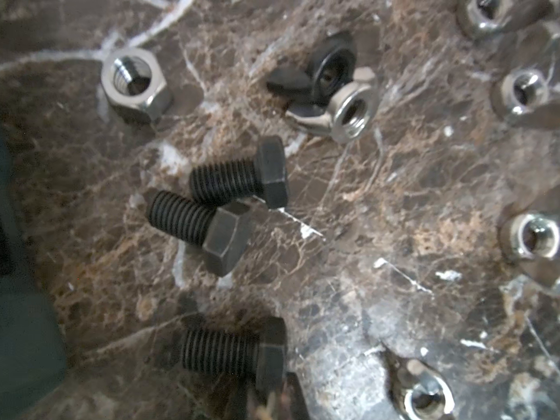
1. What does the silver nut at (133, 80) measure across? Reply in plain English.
Probably around 0.021 metres.
